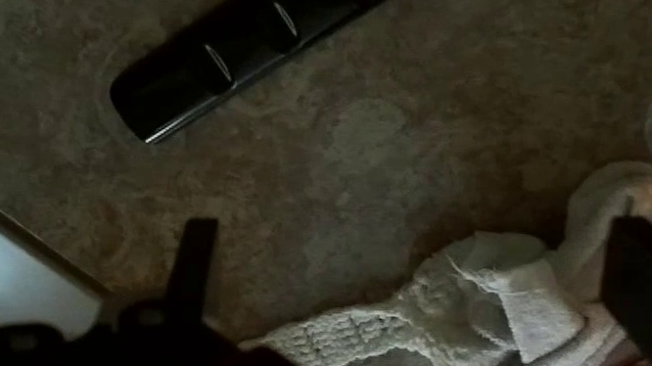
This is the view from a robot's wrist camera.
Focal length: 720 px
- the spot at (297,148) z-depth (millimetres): 439
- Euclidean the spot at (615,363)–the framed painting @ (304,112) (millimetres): framed painting not visible
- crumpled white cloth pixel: (502,321)
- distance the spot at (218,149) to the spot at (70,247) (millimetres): 126
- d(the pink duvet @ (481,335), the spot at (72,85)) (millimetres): not in frame
